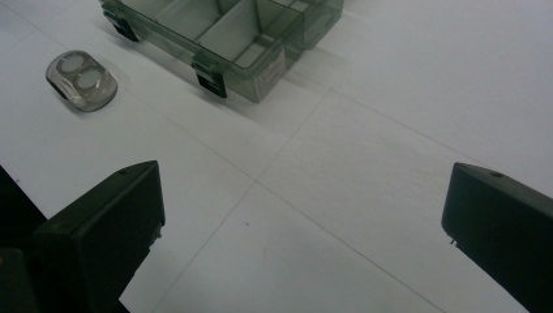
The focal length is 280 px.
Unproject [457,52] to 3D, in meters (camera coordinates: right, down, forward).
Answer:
(0.143, -0.081, 0.222)

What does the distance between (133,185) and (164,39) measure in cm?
19.5

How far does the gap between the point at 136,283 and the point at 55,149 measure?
134mm

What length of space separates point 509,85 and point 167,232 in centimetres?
26.1

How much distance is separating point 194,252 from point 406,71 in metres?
0.203

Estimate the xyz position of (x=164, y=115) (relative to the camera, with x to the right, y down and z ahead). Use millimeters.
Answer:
(-89, -33, 228)

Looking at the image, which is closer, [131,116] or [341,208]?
[341,208]

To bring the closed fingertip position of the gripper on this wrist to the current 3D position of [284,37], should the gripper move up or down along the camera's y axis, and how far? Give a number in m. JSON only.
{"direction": "up", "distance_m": 0.088}

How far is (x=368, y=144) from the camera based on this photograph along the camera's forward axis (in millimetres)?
197

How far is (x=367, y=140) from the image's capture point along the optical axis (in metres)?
0.198

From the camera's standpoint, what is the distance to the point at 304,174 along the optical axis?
19.2 centimetres

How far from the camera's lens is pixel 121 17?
242mm

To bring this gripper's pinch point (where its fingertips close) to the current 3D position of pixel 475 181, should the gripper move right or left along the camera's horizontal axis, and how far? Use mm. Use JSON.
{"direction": "right", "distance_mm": 45}

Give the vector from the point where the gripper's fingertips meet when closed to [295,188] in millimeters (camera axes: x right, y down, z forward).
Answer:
(4, 15, 76)

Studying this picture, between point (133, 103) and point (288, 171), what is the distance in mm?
146

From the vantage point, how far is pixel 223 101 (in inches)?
8.93

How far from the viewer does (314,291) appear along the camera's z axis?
0.528 feet

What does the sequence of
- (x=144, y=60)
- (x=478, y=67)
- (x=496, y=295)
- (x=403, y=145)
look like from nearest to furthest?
(x=496, y=295) → (x=403, y=145) → (x=478, y=67) → (x=144, y=60)

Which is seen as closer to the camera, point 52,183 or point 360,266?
point 360,266

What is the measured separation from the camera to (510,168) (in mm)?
178

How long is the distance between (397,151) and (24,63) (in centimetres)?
35.2

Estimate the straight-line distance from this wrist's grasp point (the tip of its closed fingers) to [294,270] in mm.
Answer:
82

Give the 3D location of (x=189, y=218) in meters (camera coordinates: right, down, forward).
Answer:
(-0.057, 0.041, 0.188)

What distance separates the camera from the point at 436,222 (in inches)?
6.67

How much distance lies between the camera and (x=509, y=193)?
68mm

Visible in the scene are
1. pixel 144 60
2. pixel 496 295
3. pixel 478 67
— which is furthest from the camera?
pixel 144 60

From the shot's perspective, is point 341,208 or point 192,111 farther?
point 192,111
